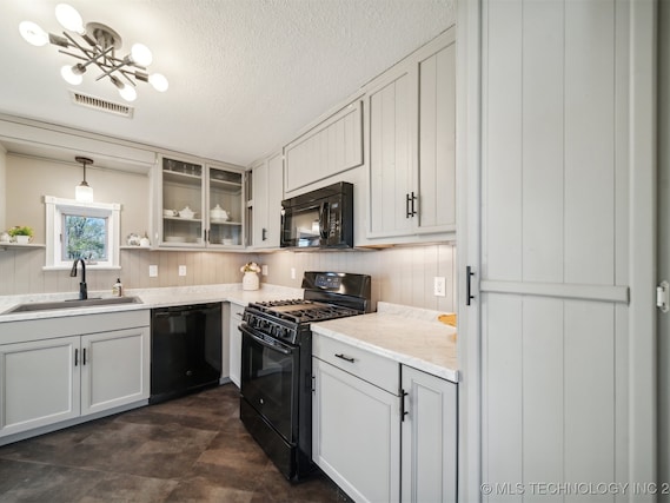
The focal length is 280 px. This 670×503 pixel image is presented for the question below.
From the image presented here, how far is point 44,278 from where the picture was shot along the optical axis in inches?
91.9

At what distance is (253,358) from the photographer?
2.02 m

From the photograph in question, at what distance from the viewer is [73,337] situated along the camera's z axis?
2003 millimetres

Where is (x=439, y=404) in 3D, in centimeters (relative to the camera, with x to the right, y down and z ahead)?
(39, 58, 108)

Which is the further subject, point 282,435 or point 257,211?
point 257,211

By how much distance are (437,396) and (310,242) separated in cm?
133

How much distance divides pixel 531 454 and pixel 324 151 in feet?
6.40

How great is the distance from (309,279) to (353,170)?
43.4 inches

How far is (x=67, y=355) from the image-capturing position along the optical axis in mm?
1983

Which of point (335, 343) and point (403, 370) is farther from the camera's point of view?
point (335, 343)

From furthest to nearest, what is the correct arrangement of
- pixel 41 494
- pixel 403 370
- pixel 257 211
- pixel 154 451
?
pixel 257 211 > pixel 154 451 > pixel 41 494 > pixel 403 370

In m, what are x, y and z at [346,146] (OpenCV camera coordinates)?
(0.07, -0.71, 1.91)

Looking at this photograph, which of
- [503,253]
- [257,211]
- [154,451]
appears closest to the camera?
[503,253]

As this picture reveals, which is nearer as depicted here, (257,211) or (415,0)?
(415,0)

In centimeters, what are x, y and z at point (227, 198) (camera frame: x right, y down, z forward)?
(-127, -62, 320)

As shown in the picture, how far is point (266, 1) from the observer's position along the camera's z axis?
3.86 ft

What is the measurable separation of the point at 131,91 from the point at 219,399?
2.53 m

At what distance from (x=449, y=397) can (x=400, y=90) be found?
5.03 ft

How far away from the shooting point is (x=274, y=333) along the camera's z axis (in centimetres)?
175

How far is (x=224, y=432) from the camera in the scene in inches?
81.5

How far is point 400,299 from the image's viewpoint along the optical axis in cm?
197

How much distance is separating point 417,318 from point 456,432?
840 mm

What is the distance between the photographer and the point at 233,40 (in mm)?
1373
